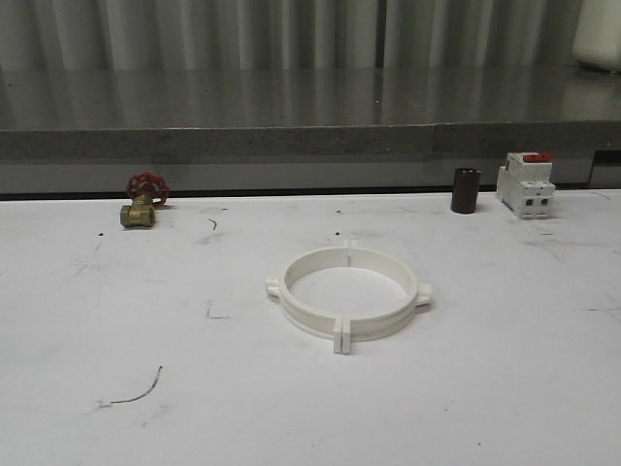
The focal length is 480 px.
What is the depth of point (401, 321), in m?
0.384
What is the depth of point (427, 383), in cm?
33.0
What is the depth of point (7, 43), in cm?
119.7
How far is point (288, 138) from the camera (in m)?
0.622
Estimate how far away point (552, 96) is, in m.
1.301
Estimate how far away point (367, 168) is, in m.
0.655
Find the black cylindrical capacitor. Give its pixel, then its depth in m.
(466, 182), 0.574 m
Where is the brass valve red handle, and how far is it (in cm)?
(149, 189), 59.9 cm
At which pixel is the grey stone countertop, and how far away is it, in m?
(369, 113), 1.251 m
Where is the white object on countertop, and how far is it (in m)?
(597, 43), 1.014 m
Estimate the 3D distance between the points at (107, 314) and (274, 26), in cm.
104.3
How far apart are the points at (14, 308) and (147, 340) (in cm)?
13.9
